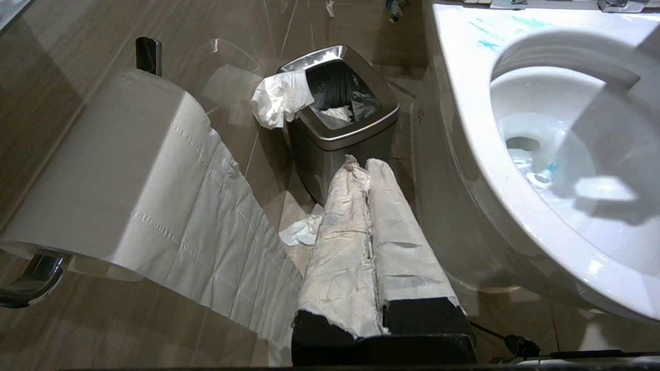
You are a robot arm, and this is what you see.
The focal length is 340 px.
<question>I'd like the distance from the camera to point (591,33).
a) 50.5 cm
b) 25.6 cm
c) 35.9 cm</question>
<answer>a)</answer>
<question>For the steel bin at (343,128) and point (544,249), which is farther from the camera?
a) the steel bin at (343,128)
b) point (544,249)</question>
<answer>a)</answer>
<question>in the picture how much farther away point (251,97) is than point (196,87)
a) 37.6 cm
b) 18.0 cm</question>
<answer>b)</answer>
<question>Give the depth of point (295,80) relative to the camera.
a) 59.8 cm
b) 87.0 cm
c) 126.5 cm
d) 41.1 cm</question>
<answer>a)</answer>
<question>Estimate the distance between the camera and point (130,187).
a) 1.6 cm
b) 15.7 cm
c) 3.5 cm
d) 7.4 cm</question>
<answer>b)</answer>
<question>depth of point (248,118)
a) 25.0 cm
b) 56.2 cm
c) 37.5 cm</question>
<answer>b)</answer>
<question>Could you tell me how far apart the steel bin at (343,128) and point (130,187) really are?
a) 25.0 cm
b) 85.4 cm
c) 46.2 cm</question>
<answer>c)</answer>
<question>How much is the distance from point (196,87) to point (544,249)?
a) 41.8 cm
b) 22.8 cm
c) 12.5 cm</question>
<answer>a)</answer>
